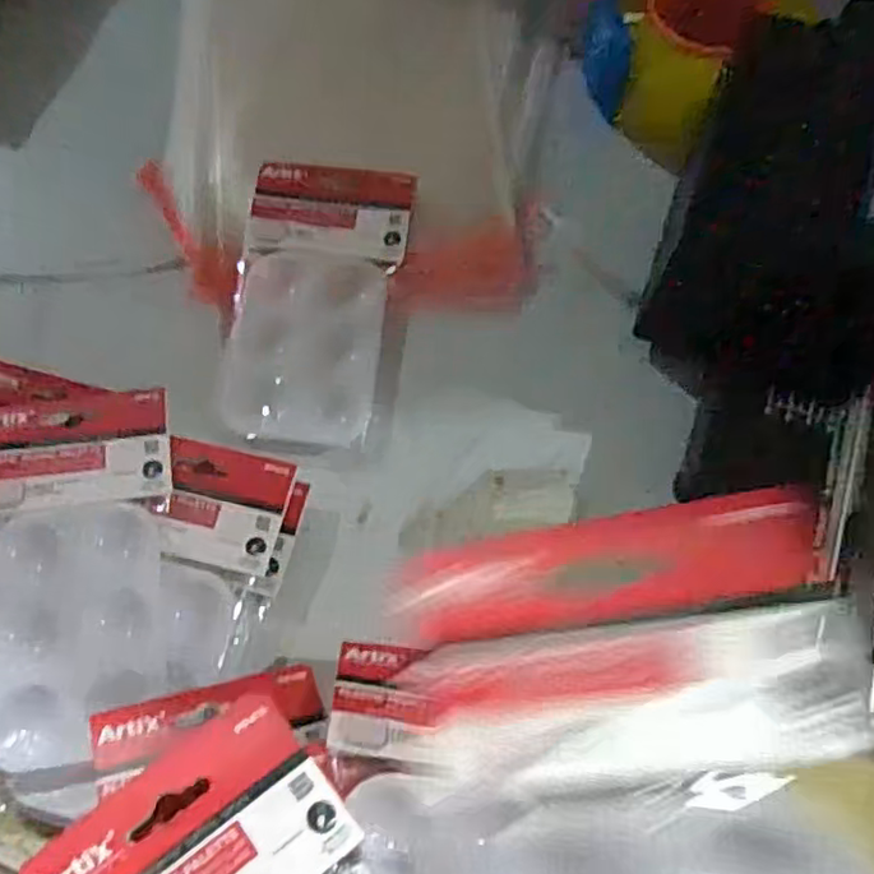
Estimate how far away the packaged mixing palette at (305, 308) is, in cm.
46.0
